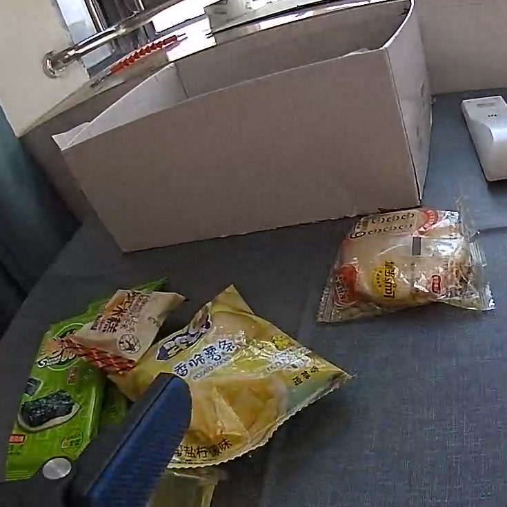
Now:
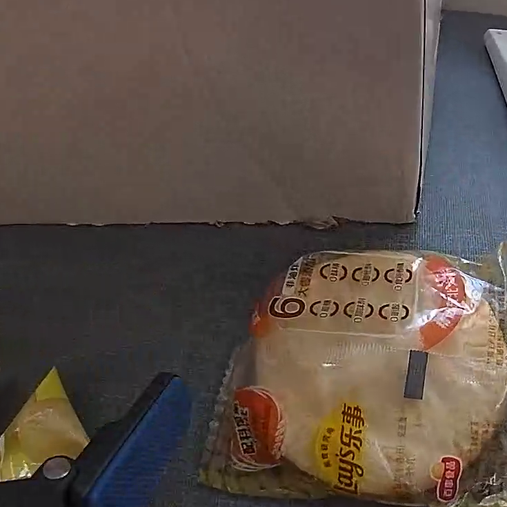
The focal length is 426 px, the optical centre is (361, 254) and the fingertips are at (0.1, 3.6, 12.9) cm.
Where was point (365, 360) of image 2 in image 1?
[393, 245]
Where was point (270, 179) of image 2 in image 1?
[342, 189]
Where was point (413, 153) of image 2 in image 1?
[408, 164]
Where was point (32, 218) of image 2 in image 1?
[193, 235]
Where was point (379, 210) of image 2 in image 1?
[400, 200]
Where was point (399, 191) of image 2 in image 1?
[409, 189]
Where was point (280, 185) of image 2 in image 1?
[348, 192]
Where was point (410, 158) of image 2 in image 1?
[407, 167]
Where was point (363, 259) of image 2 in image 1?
[391, 214]
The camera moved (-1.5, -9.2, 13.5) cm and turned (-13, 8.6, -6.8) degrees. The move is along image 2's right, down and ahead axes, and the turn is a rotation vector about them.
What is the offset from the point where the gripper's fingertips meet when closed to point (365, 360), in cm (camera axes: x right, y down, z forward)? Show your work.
Match in image 1: (393, 245)
Lens distortion: small
With the camera's turn undone = (393, 245) rotated by (13, -8.6, 6.8) degrees = (336, 146)
Shift in y = 146 - 360 = -214 px
Pixels from centre = 146 - 254 = -108 px
Depth = (focal length * move down - pixels from centre * move ahead) / shift = (426 * (-9.2) - (-108) * 13.5) / (-214) = (-3919.2 - (-1458)) / (-214) = -2461.2 / (-214) = 11.5 cm
Right of the camera = (x - centre x) * depth / focal length = (365 - 361) * 11.5 / 426 = 0.1 cm
Down from the camera = (y - centre y) * depth / focal length = (360 - 254) * 11.5 / 426 = 2.9 cm
Offset = (right, down, depth) - fingertips = (0.1, 2.9, 11.5) - (0.1, 3.6, 12.9) = (0.0, -0.7, -1.4) cm
Is that point where the fingertips would close? maybe
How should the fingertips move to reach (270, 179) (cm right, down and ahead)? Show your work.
Match in image 1: (342, 189)
Lens distortion: small
With the camera's turn undone = (342, 189) rotated by (13, -8.6, 6.8) degrees = (288, 77)
Shift in y = 77 - 179 = -102 px
Pixels from centre = 77 - 254 = -177 px
Depth = (focal length * move down - pixels from centre * move ahead) / shift = (426 * (-9.2) - (-177) * 13.5) / (-102) = (-3919.2 - (-2389.5)) / (-102) = -1529.7 / (-102) = 15.0 cm
Right of the camera = (x - centre x) * depth / focal length = (270 - 361) * 15.0 / 426 = -3.2 cm
Down from the camera = (y - centre y) * depth / focal length = (179 - 254) * 15.0 / 426 = -2.6 cm
Offset = (right, down, depth) - fingertips = (-3.2, -2.6, 15.0) - (0.1, 3.6, 12.9) = (-3.3, -6.2, 2.1) cm
Is that point where the fingertips would close? no
